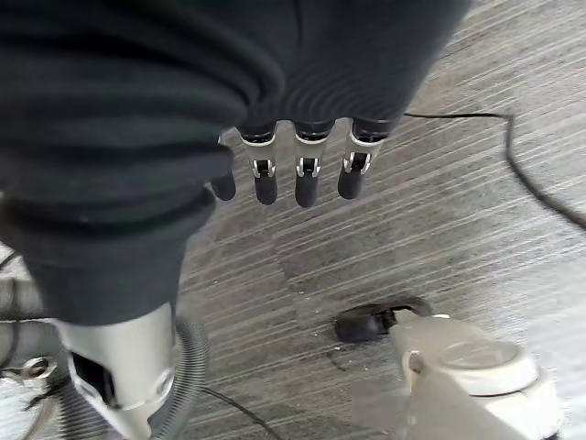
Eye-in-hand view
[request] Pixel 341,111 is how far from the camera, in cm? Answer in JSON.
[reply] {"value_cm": 9.1}
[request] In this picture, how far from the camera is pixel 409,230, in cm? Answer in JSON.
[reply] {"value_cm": 59.3}
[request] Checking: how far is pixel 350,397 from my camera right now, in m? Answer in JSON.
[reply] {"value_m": 0.626}
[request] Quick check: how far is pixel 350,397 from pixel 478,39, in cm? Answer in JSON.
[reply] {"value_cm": 77.0}
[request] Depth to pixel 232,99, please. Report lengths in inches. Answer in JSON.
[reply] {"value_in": 2.6}
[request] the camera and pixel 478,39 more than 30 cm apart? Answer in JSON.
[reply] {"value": true}
